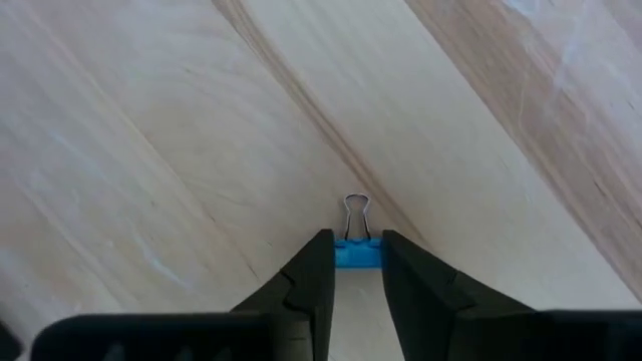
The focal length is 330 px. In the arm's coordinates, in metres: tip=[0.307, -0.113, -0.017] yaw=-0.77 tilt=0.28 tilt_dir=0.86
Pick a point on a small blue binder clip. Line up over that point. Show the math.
Small blue binder clip: pixel (358, 254)
Going straight down, the gripper lands at: (353, 240)
Offset right in the image ≈ 0.000 m
Offset up in the image ≈ -0.001 m
Image right, in the arm's axes = (cos(yaw), sin(yaw)) = (cos(-0.77), sin(-0.77)) = (0.718, -0.696)
Image up, in the arm's axes = (-sin(yaw), cos(yaw)) = (0.696, 0.718)
Move = offset right × image right + offset up × image up = 0.000 × (0.718, -0.696) + (-0.001) × (0.696, 0.718) = (-0.001, -0.001) m
Goal = tip + move = (0.307, -0.113) + (-0.001, -0.001) = (0.306, -0.114) m
Distance to move = √((-0.001)² + (-0.001)²) = 0.001 m
Already lined up (within 0.02 m)? 0.001 < 0.02, so yes
